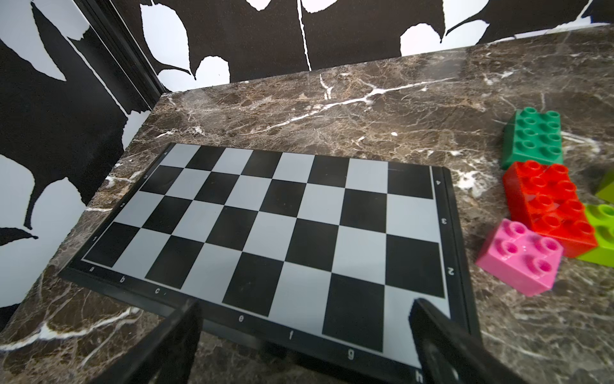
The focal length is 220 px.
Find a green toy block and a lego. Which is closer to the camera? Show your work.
Green toy block: pixel (531, 135), depth: about 18.9 cm
Lego: pixel (519, 256), depth: about 13.4 cm
Compare the depths: 13.4 < 18.9
Answer: lego
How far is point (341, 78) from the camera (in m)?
0.330
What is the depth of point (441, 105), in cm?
26.0
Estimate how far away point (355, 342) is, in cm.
11.1
